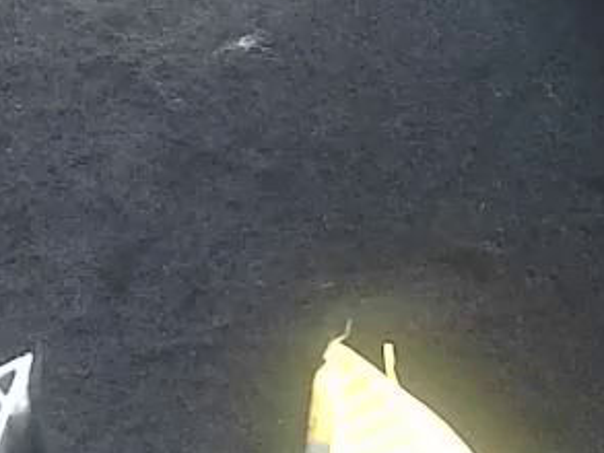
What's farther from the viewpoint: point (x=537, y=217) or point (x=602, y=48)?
point (x=602, y=48)
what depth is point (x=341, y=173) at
roughly 267 mm
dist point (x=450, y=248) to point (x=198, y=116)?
roughly 77 mm
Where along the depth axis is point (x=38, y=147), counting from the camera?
roughly 238 mm
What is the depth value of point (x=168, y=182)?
roughly 245 mm
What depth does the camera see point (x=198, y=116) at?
roughly 262 mm
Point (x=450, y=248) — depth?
roughly 263 mm
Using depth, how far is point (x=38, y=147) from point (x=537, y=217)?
roughly 141 mm
